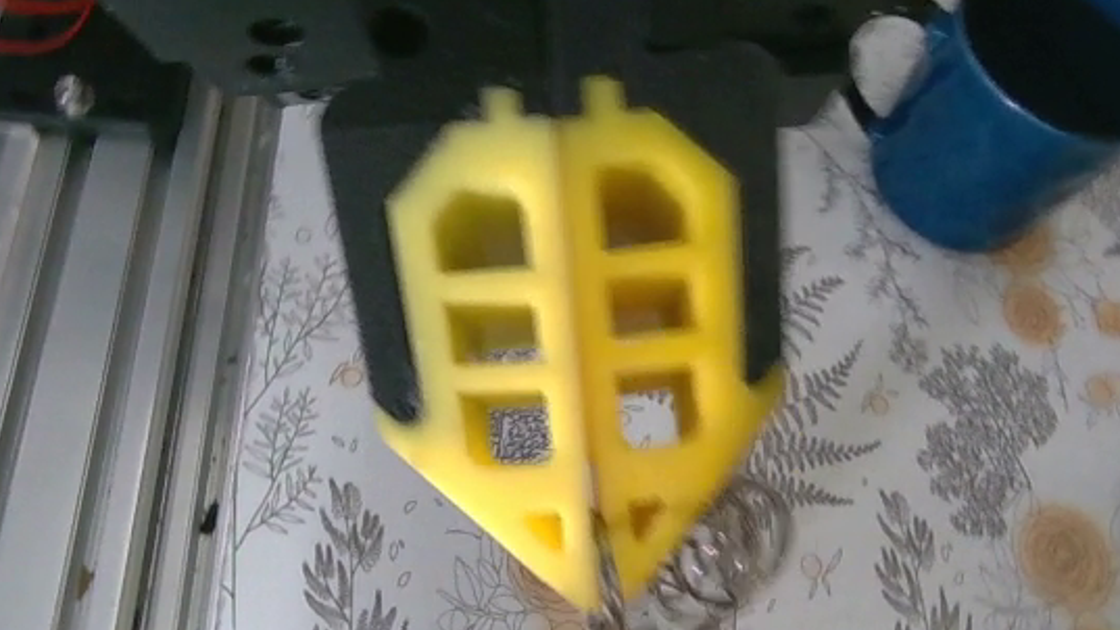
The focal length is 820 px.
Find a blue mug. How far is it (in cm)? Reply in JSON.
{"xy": [1050, 69], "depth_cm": 33.7}
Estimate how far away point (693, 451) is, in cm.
10.1
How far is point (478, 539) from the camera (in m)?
0.281
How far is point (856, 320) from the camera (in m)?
0.337
